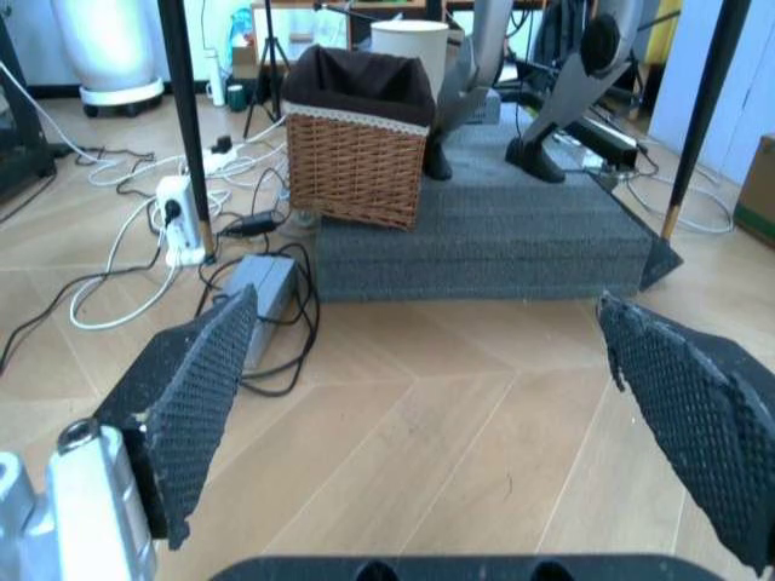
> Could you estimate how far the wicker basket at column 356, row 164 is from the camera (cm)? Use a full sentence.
The range from the camera to the wicker basket at column 356, row 164 is 84.7 centimeters.
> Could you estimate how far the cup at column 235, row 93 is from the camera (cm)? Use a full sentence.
The range from the camera to the cup at column 235, row 93 is 205.8 centimeters.
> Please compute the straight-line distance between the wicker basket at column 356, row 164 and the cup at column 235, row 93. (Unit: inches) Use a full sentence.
The cup at column 235, row 93 lies at a distance from the wicker basket at column 356, row 164 of about 60.0 inches.
